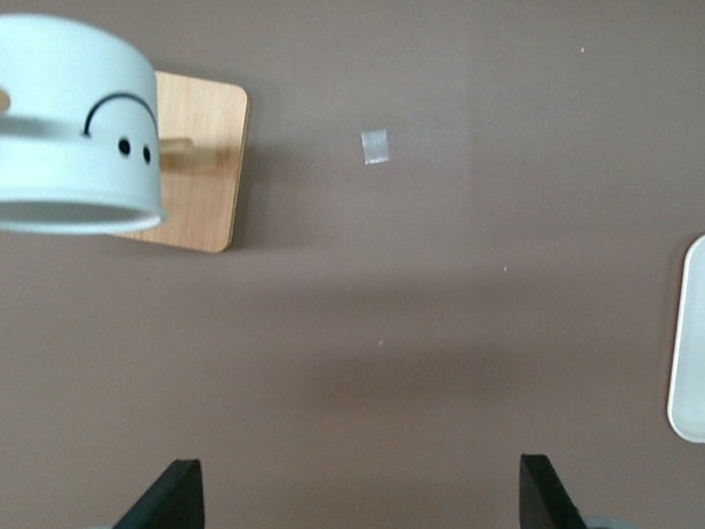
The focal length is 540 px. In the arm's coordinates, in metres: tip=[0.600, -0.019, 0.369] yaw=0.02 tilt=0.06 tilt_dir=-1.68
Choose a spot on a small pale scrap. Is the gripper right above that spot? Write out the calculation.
Small pale scrap: at (376, 147)
Going straight down, the gripper lands at: (391, 271)
Gap right in the image ≈ -0.012 m
Gap up in the image ≈ 0.122 m
Image right, in the arm's axes = (cos(yaw), sin(yaw)) = (cos(0.02), sin(0.02)) = (1.000, 0.020)
Image up, in the arm's axes = (-sin(yaw), cos(yaw)) = (-0.020, 1.000)
Move = gap right * image right + gap up * image up = -0.012 * (1.000, 0.020) + 0.122 * (-0.020, 1.000) = (-0.014, 0.122) m
New position = tip + move = (0.600, -0.019) + (-0.014, 0.122) = (0.586, 0.103) m
Distance to move = sqrt((-0.014)^2 + 0.122^2) = 0.123 m
Lined up (within 0.02 m)? 0.123 >= 0.02, so no
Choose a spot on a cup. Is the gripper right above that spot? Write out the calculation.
Cup: at (54, 121)
Going straight down, the gripper lands at: (391, 271)
Gap right in the image ≈ -0.142 m
Gap up in the image ≈ 0.117 m
Image right, in the arm's axes = (cos(yaw), sin(yaw)) = (cos(0.02), sin(0.02)) = (1.000, 0.020)
Image up, in the arm's axes = (-sin(yaw), cos(yaw)) = (-0.020, 1.000)
Move = gap right * image right + gap up * image up = -0.142 * (1.000, 0.020) + 0.117 * (-0.020, 1.000) = (-0.144, 0.114) m
New position = tip + move = (0.600, -0.019) + (-0.144, 0.114) = (0.456, 0.095) m
Distance to move = sqrt((-0.144)^2 + 0.114^2) = 0.184 m
Lined up (within 0.02 m)? 0.184 >= 0.02, so no
